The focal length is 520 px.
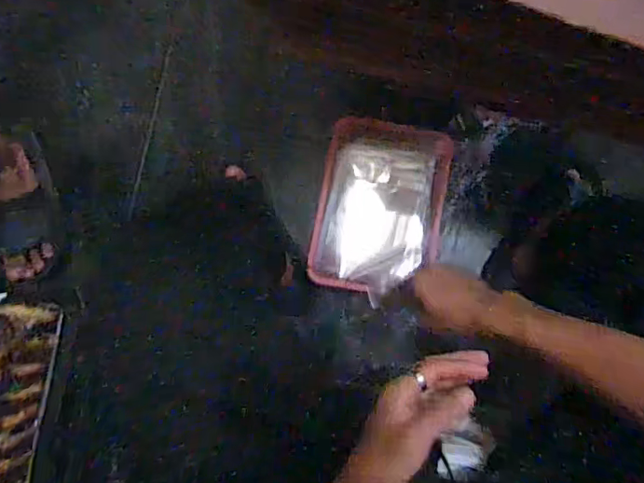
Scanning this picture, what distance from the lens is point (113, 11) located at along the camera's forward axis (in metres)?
1.212

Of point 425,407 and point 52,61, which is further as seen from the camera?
point 52,61

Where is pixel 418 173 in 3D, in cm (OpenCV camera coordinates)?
(16.5, -11.3, 85.0)

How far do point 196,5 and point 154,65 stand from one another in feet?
0.452

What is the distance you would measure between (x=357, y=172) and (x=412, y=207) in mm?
109

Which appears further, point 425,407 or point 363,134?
point 363,134

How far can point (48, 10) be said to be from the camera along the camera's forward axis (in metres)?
1.152

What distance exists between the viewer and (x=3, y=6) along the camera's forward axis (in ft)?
3.624

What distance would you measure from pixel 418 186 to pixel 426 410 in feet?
1.688

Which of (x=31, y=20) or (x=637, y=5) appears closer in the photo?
(x=637, y=5)

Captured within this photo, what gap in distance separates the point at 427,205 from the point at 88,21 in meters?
0.886

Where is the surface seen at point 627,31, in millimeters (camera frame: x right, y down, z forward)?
(201, -137, 313)

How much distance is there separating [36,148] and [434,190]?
0.714m

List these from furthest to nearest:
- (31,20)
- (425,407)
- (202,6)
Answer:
(31,20), (202,6), (425,407)

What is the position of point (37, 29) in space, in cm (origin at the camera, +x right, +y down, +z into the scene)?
(-58.7, -44.9, 114.6)

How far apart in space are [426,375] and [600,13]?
283mm

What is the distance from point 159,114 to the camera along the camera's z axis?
96.7 cm

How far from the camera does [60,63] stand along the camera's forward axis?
1.173 m

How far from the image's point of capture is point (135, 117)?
0.954m

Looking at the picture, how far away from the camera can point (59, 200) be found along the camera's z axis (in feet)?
3.238

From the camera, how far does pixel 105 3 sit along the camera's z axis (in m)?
1.205

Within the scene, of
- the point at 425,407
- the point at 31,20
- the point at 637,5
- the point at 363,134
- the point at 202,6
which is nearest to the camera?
the point at 637,5

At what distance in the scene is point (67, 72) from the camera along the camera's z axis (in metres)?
1.182
